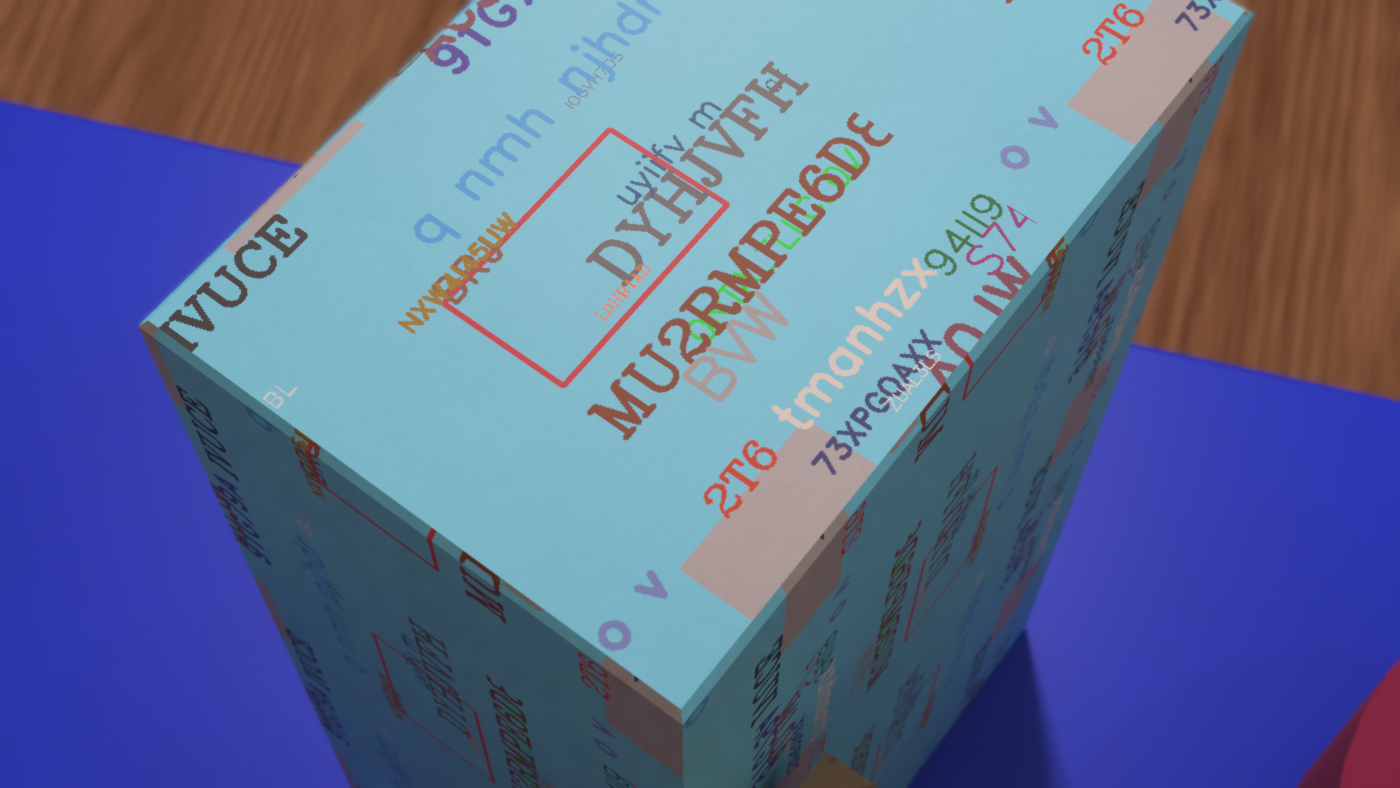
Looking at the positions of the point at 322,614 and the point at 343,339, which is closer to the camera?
the point at 343,339

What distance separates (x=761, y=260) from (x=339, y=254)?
40mm

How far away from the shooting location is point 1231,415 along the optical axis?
38.1cm

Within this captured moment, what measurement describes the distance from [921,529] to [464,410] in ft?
0.182

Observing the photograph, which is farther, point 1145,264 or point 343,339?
point 1145,264

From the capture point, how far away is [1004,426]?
23.0 cm

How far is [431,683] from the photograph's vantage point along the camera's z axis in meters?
0.230

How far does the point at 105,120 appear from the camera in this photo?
1270 mm

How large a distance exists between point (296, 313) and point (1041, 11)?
0.081 metres

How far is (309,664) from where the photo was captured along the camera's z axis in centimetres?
26.8

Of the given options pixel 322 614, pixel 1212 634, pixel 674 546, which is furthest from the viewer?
pixel 1212 634

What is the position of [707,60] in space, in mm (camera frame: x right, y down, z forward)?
(1, -33, 211)

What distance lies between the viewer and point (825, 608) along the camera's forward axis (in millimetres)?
203

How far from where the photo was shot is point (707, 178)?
20.4 centimetres

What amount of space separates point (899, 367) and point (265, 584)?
0.091 metres

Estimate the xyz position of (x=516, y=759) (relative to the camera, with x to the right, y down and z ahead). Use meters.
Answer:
(-0.020, 0.040, 0.231)

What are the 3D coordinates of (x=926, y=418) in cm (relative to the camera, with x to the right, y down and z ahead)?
(2.1, 0.2, 19.3)

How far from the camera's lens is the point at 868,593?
218 mm

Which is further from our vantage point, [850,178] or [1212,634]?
[1212,634]

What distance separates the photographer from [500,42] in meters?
0.212

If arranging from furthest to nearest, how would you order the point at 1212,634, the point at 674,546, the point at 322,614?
the point at 1212,634, the point at 322,614, the point at 674,546

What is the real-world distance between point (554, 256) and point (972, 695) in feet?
0.575
